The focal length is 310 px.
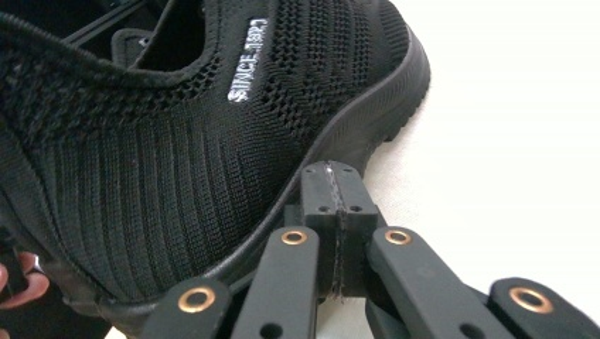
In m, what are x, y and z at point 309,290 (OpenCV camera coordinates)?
(0.002, 0.022, 0.056)

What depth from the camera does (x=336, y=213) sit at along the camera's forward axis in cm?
7.9

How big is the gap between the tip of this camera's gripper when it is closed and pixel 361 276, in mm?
39

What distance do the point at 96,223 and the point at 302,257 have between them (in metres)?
0.088

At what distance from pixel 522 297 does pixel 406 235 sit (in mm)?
24

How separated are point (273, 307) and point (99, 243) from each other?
9.1cm

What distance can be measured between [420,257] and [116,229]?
10.5 centimetres

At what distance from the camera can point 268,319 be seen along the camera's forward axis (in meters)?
0.050

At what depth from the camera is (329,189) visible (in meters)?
0.090

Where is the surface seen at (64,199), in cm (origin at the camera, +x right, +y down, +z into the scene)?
(-8.2, 1.1, 10.6)

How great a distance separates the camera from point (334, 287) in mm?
84

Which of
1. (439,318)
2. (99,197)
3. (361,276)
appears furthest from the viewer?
(99,197)

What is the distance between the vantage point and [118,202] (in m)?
0.113

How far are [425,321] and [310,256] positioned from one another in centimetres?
2.4

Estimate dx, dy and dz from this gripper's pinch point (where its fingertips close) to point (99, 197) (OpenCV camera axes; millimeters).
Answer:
(-81, 4, -1)

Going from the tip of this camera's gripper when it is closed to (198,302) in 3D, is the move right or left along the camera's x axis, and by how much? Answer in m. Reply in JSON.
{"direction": "left", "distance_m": 0.027}

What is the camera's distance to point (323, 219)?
0.078m

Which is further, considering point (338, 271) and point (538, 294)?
point (338, 271)

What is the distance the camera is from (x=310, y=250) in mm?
66

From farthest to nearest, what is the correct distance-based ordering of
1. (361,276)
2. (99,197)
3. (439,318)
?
(99,197), (361,276), (439,318)

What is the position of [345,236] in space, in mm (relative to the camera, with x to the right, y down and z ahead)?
(12, 17, 78)

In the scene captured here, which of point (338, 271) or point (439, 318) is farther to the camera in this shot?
point (338, 271)

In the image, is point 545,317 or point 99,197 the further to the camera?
point 99,197

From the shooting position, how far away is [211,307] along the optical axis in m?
0.053

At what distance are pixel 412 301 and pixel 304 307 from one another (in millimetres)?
19

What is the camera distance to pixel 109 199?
0.368 feet
